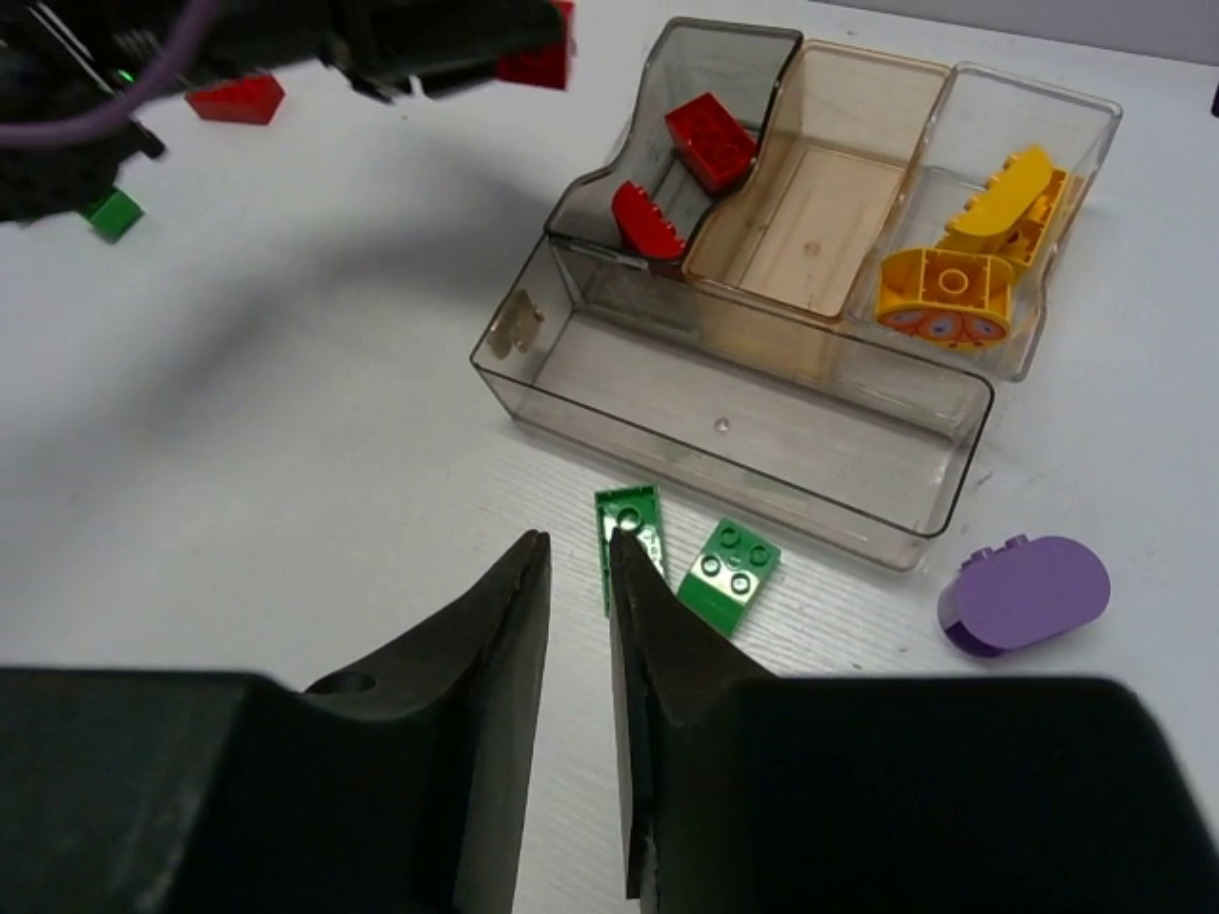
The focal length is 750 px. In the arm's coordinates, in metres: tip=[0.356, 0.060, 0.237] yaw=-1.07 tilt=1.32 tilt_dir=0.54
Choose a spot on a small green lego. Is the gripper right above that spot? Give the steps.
Small green lego: at (734, 566)
Where the gripper would land: (679, 697)
Offset right in the image ≈ 0.029 m
Offset up in the image ≈ 0.056 m
Image right, in the arm's axes = (cos(yaw), sin(yaw)) = (cos(-1.07), sin(-1.07)) = (0.480, -0.877)
Image up, in the arm's axes = (-sin(yaw), cos(yaw)) = (0.877, 0.480)
Move = offset right × image right + offset up × image up = 0.029 × (0.480, -0.877) + 0.056 × (0.877, 0.480) = (0.063, 0.001) m
Goal = tip + move = (0.356, 0.060) + (0.063, 0.001) = (0.419, 0.061) m
Length of the move = √(0.063² + 0.001²) = 0.063 m
Lined up (within 0.02 m)? 0.063 ≥ 0.02, so no
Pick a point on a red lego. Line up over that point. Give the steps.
Red lego: at (717, 151)
Where the gripper would land: (679, 697)
Offset right in the image ≈ 0.036 m
Offset up in the image ≈ 0.295 m
Image right, in the arm's axes = (cos(yaw), sin(yaw)) = (cos(-1.07), sin(-1.07)) = (0.480, -0.877)
Image up, in the arm's axes = (-sin(yaw), cos(yaw)) = (0.877, 0.480)
Move = offset right × image right + offset up × image up = 0.036 × (0.480, -0.877) + 0.295 × (0.877, 0.480) = (0.276, 0.110) m
Goal = tip + move = (0.356, 0.060) + (0.276, 0.110) = (0.632, 0.170) m
Length of the move = √(0.276² + 0.110²) = 0.297 m
Lined up to begin with (within 0.02 m)? 0.297 ≥ 0.02, so no
